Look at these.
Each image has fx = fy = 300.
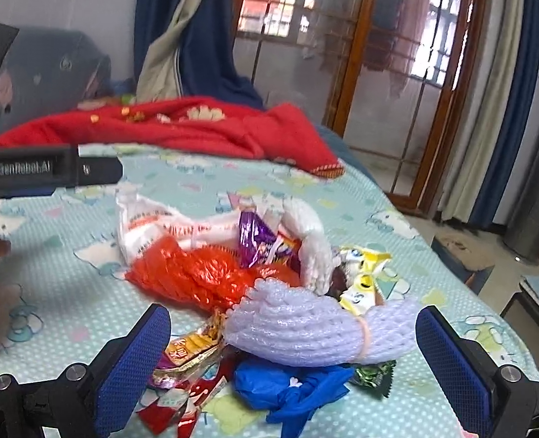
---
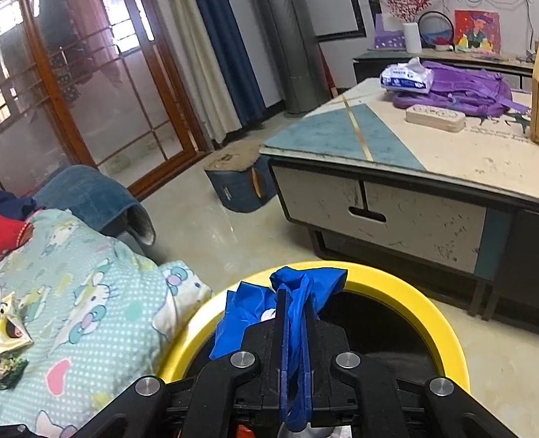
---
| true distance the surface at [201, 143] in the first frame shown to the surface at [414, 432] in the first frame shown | 22.2 inches |
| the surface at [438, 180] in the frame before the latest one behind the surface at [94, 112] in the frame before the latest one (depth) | 55.6 inches |
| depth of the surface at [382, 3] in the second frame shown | 62.3 inches |
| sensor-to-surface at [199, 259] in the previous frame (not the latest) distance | 8.9 inches |
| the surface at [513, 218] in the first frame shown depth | 70.9 inches |
